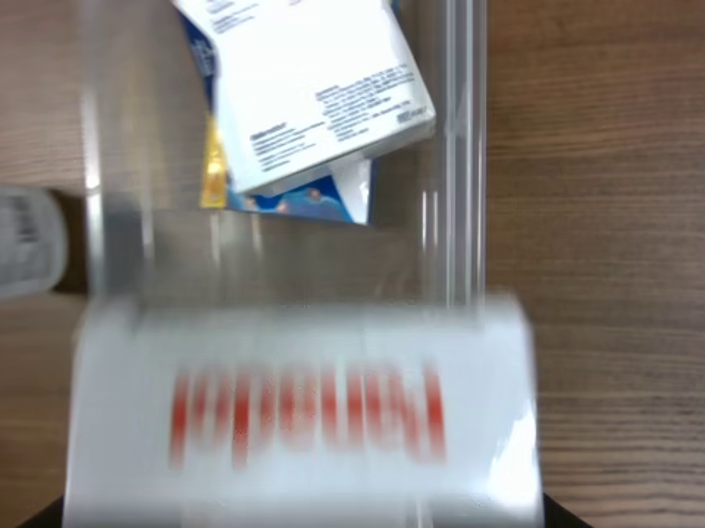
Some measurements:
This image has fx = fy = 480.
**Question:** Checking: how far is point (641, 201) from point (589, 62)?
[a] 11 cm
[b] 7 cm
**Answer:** b

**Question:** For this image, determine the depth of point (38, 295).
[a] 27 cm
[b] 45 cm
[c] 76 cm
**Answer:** a

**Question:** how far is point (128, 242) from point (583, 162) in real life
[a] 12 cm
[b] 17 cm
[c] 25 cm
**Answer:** c

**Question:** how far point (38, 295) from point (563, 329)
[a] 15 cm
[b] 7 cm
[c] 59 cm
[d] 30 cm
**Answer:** d

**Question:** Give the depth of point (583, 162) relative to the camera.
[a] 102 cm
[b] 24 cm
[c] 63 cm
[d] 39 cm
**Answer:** b

